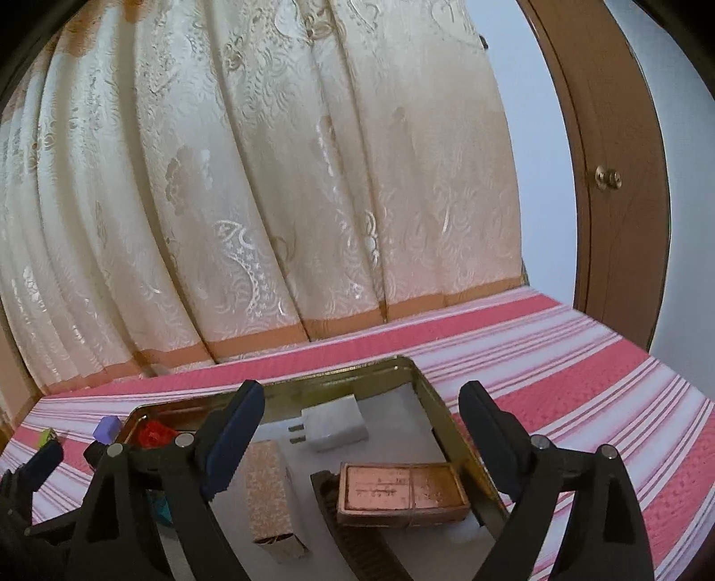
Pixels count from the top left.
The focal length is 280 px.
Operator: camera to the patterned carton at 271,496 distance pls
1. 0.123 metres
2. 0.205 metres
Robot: 1
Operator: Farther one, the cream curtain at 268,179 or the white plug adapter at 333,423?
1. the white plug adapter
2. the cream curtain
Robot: 2
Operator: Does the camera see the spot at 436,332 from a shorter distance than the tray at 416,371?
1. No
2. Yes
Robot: 1
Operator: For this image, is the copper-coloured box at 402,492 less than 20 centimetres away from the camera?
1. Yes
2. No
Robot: 1
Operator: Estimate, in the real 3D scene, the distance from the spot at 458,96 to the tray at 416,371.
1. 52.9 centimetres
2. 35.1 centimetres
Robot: 2
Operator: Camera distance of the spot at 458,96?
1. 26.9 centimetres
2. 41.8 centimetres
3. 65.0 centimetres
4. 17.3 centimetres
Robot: 1
